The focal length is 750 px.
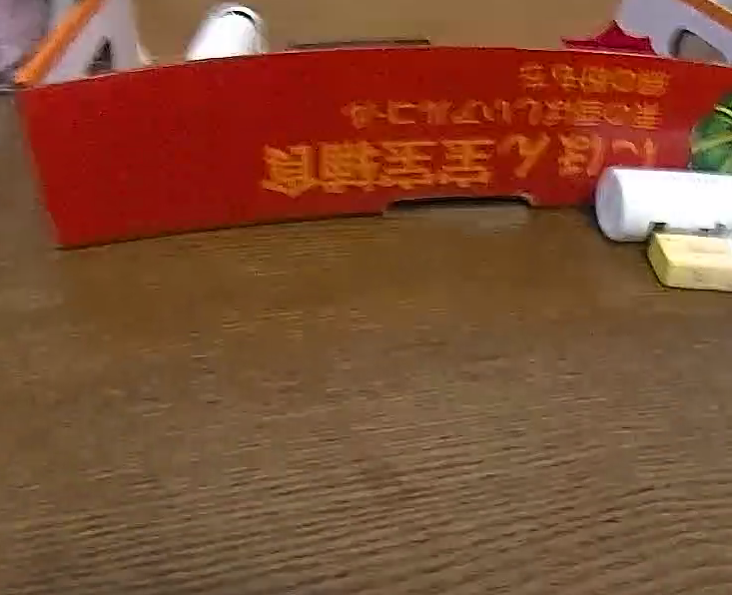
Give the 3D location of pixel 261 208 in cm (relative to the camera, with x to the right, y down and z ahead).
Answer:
(-4.0, -3.5, 28.2)

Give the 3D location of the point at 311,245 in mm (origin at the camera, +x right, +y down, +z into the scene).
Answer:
(-20, -20, 275)

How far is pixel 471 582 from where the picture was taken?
16.1 cm

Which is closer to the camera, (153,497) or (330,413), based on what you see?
(153,497)

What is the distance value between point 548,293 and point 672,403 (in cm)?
6.1

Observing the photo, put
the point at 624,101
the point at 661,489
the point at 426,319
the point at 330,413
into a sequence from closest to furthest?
the point at 661,489 → the point at 330,413 → the point at 426,319 → the point at 624,101

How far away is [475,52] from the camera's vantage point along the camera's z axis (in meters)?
0.252

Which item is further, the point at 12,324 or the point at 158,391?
the point at 12,324

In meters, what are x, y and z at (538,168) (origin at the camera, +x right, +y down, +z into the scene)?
(0.066, -0.052, 0.284)

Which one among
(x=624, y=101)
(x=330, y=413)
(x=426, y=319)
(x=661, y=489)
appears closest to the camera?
(x=661, y=489)

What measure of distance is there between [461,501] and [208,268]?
13.1 centimetres

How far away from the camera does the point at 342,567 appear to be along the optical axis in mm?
165

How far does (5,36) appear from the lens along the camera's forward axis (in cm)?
48.4

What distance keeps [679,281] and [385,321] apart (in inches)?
4.25

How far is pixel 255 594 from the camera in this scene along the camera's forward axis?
0.159 m

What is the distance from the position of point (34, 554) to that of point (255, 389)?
0.078 metres

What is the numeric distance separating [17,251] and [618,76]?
0.794ft

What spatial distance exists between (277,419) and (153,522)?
0.150 feet

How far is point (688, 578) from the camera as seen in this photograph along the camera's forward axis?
0.159 m

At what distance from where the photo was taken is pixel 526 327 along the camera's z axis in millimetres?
236

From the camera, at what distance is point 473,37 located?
0.472 m

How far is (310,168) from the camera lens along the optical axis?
0.274 metres

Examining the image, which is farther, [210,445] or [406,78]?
[406,78]
